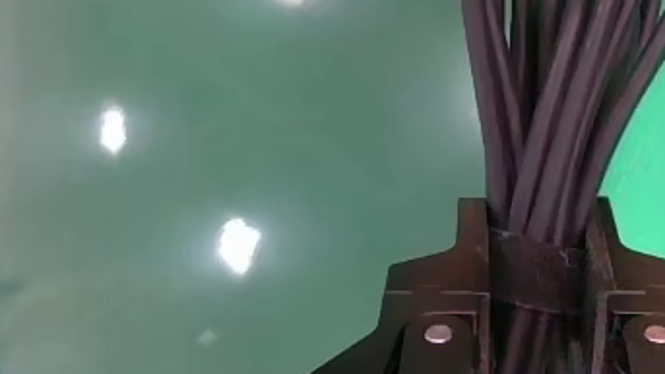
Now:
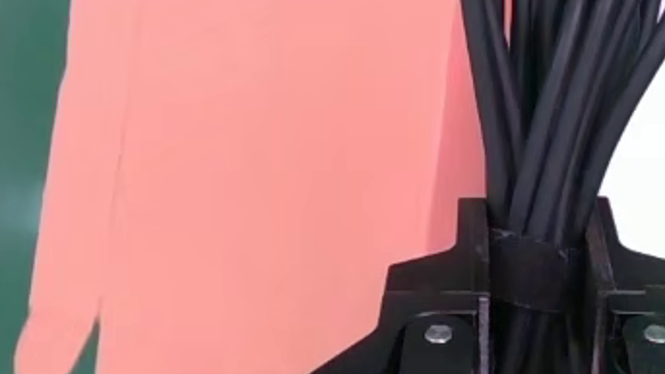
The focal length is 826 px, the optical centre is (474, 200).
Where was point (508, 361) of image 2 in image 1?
moved
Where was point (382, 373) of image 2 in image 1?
on the gripper
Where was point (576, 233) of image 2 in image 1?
on the gripper
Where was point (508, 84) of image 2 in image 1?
on the gripper
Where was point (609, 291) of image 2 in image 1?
on the gripper
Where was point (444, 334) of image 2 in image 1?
on the gripper
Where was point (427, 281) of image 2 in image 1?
on the gripper
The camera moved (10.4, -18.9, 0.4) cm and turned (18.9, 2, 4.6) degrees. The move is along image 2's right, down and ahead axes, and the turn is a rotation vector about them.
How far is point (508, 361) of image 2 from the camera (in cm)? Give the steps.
In image 1: it moved, so can't triangulate
Depth ≈ 15.1 cm
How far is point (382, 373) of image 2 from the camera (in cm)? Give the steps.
In image 1: it moves with the camera, so can't triangulate
Depth ≈ 11.2 cm
